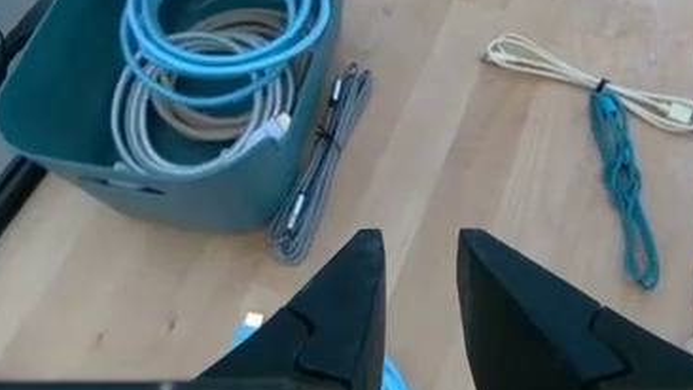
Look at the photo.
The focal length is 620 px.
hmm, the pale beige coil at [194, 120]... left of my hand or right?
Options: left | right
left
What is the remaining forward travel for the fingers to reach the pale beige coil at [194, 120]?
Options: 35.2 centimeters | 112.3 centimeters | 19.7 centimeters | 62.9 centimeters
35.2 centimeters
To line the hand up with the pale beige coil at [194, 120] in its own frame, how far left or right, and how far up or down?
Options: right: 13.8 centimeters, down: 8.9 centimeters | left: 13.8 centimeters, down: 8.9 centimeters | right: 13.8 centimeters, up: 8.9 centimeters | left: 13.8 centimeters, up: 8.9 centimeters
left: 13.8 centimeters, down: 8.9 centimeters
